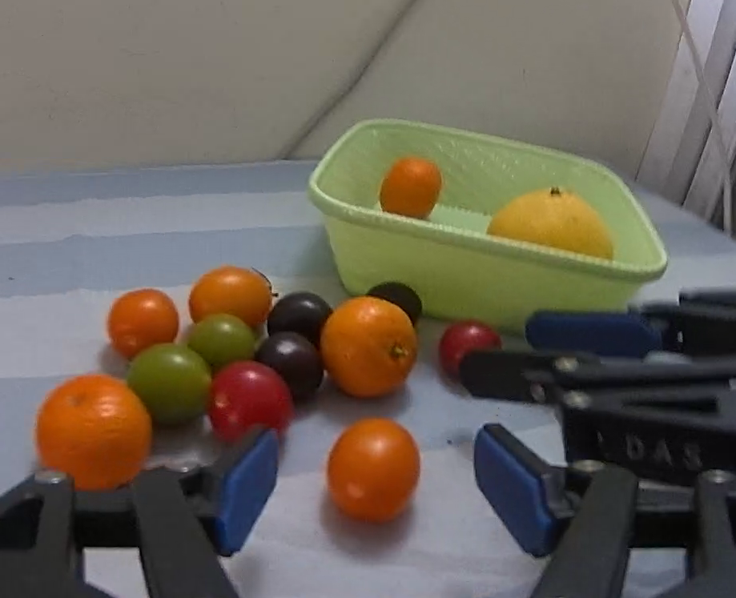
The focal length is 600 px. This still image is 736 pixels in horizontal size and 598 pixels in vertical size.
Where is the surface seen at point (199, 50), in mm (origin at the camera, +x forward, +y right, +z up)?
(401, -124, 182)

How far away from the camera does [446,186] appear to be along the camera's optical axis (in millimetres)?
400

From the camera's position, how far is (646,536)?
0.294 ft

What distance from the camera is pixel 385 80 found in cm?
47.1

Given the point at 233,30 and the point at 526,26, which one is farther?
the point at 526,26

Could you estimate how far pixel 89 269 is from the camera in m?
0.282

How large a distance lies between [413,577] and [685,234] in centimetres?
40.6

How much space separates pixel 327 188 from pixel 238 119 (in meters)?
0.194

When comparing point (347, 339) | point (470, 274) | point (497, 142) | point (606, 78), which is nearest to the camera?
point (347, 339)

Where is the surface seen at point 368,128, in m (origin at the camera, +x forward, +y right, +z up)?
(0.376, 0.000, 0.110)

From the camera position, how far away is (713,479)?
0.088 m

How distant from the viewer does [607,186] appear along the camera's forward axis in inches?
14.12

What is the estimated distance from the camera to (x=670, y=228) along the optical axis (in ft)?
1.499

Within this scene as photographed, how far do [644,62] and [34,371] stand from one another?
621mm

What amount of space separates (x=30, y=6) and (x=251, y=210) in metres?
0.221

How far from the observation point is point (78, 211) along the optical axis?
0.340 m

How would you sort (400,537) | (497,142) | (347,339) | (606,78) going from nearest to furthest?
(400,537) → (347,339) → (497,142) → (606,78)

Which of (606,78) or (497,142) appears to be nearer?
(497,142)

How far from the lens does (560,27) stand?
500mm

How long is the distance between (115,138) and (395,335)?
1.008ft

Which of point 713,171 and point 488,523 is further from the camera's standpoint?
point 713,171

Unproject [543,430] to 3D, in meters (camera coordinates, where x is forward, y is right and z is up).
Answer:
(0.230, 0.071, -0.053)

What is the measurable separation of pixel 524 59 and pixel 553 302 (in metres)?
0.337
